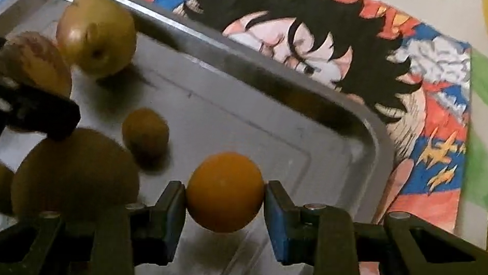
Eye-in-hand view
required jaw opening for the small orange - 2.9 cm
